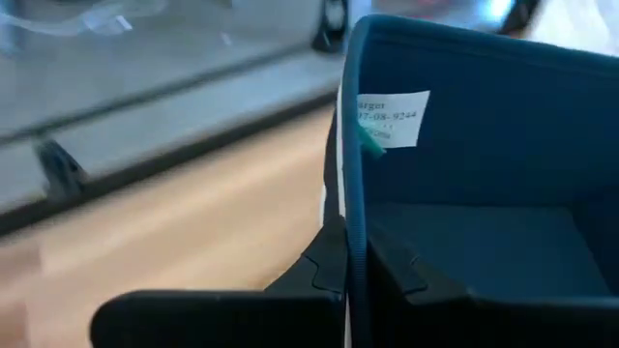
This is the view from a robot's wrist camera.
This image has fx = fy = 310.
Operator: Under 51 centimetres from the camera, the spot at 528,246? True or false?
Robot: True.
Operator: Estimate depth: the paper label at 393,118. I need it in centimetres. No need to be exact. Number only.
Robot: 17
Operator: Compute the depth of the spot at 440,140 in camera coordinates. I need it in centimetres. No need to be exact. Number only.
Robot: 20
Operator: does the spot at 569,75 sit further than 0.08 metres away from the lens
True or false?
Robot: True.
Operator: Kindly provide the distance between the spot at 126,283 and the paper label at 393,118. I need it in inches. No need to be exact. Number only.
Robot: 10
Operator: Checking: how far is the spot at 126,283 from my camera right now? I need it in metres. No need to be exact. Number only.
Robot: 0.26
